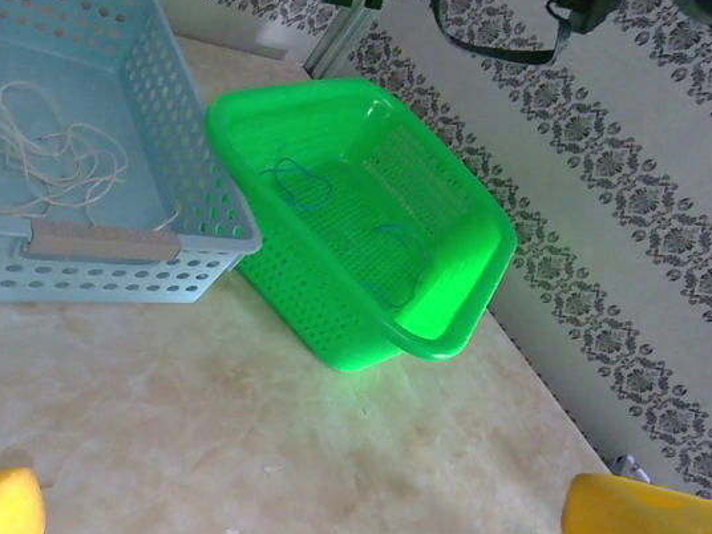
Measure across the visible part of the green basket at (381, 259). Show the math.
Actual span: about 26.1 cm
Opposite edges: (239, 92), (466, 344)
Span in pixels = sqrt((466 - 239)^2 + (344 - 92)^2) = 339 px
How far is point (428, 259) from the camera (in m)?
0.643
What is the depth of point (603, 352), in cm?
67.1
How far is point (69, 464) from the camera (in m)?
0.276
